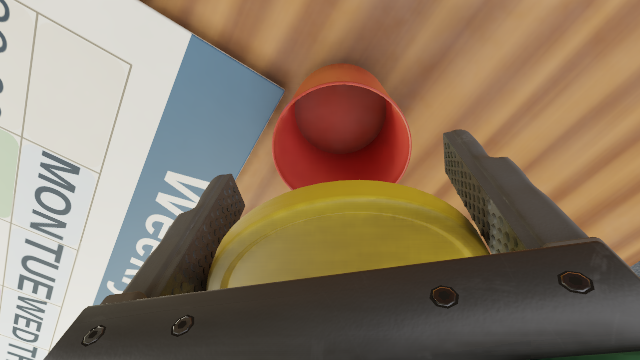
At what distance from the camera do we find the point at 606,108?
0.288 metres

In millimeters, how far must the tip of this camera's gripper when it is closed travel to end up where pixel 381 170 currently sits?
120

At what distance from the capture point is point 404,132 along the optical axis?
0.228m

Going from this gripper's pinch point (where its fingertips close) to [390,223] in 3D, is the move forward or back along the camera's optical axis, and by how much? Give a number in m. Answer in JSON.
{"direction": "back", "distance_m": 0.056}

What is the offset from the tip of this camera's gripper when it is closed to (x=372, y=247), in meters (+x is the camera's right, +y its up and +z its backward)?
(0.009, -0.025, 0.050)

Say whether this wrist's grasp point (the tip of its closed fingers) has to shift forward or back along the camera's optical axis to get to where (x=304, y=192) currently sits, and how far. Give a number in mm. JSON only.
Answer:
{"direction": "back", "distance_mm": 58}

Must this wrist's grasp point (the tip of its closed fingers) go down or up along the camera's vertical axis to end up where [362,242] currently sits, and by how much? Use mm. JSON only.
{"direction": "down", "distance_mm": 24}

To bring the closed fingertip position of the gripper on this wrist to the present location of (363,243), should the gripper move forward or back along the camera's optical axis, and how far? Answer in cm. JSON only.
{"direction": "back", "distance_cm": 5.1}

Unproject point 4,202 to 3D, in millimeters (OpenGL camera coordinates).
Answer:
(-355, -25, -362)

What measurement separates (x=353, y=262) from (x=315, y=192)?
1.18 inches

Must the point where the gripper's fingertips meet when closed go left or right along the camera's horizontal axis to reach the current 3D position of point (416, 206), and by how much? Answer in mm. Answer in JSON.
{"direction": "right", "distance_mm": 20}

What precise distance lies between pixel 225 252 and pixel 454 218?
7.0cm

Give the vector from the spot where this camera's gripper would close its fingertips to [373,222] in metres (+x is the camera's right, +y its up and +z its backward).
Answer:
(0.008, -0.017, 0.056)

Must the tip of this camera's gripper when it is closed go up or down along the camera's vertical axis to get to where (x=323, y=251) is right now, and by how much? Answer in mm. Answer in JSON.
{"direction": "down", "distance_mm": 27}

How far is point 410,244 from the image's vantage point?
0.334ft

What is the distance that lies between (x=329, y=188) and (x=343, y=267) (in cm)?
3.1

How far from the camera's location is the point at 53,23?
264 mm

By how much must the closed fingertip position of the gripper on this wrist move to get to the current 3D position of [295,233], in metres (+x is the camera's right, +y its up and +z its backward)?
(-0.015, -0.020, 0.054)

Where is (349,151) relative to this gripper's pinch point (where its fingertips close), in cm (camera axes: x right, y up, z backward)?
(2.2, 2.4, -16.7)

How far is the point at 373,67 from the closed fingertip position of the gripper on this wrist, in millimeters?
163
